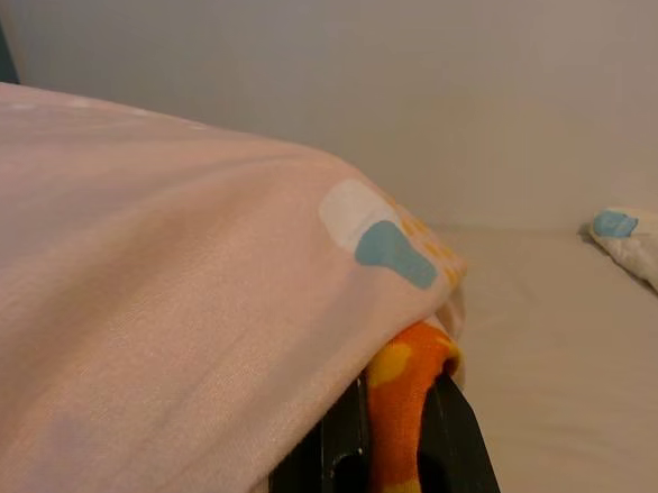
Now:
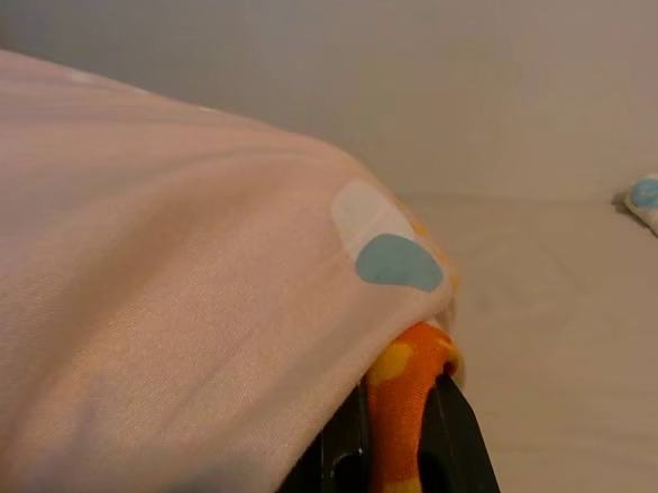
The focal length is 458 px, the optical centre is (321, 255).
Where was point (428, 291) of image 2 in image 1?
moved
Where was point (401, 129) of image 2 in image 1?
[383, 162]
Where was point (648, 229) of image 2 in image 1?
[609, 257]
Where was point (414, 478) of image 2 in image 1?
on the gripper
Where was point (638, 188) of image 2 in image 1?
[600, 219]
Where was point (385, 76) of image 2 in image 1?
[369, 116]
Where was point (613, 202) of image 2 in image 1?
[579, 232]
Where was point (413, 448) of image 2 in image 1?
on the gripper
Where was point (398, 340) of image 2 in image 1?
moved
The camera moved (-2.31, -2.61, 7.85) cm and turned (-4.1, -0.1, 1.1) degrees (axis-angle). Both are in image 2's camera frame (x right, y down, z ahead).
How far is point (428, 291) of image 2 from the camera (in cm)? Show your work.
In image 1: it moved, so can't triangulate
Depth by eye ≈ 9.0 cm
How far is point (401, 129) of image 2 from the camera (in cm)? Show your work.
In image 1: (383, 162)
Lens distortion: small
Without the rotation = (383, 162) rotated by (4.1, 0.1, -1.1) degrees = (383, 126)
Shift in x = 383 − 401 = -18 px
Pixels from centre = 383 − 321 = 62 px
Depth = (focal length × move right − pixels from centre × move ahead) ÷ shift = (458 × (-2.31) − 62 × 7.85) ÷ (-18) = (-1057.98 − 486.7) ÷ (-18) = -1544.68 ÷ (-18) = 85.8 cm
